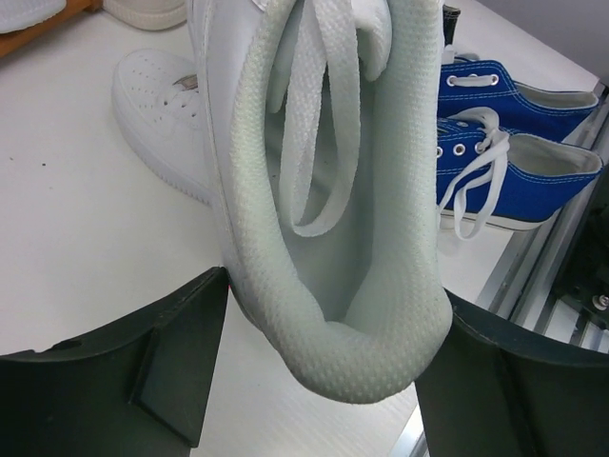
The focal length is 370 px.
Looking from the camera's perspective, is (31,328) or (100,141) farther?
(100,141)

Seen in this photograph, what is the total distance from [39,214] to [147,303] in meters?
0.107

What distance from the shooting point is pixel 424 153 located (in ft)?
0.316

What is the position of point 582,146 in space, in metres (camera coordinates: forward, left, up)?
(0.438, -0.326, 0.099)

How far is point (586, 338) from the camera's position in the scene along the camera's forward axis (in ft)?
1.013

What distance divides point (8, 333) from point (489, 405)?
28.0 cm

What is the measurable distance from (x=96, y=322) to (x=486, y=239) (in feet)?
1.054

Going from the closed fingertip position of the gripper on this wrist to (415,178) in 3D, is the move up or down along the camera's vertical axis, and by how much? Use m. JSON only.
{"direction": "up", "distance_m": 0.032}

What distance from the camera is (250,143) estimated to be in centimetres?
9.8

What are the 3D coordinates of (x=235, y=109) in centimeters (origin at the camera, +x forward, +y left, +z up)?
(9.8, 1.9, 3.1)

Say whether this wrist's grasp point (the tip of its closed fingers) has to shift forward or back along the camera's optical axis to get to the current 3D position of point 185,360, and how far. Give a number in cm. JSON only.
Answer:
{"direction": "back", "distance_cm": 4.6}

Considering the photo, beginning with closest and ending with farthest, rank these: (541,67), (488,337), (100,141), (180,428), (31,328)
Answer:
1. (488,337)
2. (180,428)
3. (31,328)
4. (100,141)
5. (541,67)

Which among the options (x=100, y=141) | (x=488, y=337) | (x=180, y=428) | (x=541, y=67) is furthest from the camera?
(x=541, y=67)

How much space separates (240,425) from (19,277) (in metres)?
0.179

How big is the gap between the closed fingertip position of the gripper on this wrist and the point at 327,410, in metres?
0.144

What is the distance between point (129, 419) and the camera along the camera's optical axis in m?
0.073

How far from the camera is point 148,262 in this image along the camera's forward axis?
270 millimetres

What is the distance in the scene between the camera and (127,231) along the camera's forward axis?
277 millimetres

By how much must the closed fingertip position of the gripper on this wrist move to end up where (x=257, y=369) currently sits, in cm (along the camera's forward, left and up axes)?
(10.3, 3.6, -7.6)

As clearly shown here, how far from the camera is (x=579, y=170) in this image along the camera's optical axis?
0.298m

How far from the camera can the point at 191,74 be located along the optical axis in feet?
0.888

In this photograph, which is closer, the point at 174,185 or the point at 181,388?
the point at 181,388

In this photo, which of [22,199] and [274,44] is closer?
[274,44]

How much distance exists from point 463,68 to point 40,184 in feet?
1.191

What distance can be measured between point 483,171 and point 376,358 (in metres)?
0.253

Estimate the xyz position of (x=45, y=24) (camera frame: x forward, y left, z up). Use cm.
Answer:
(32.0, 22.9, 17.8)

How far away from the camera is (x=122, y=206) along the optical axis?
28.5 cm
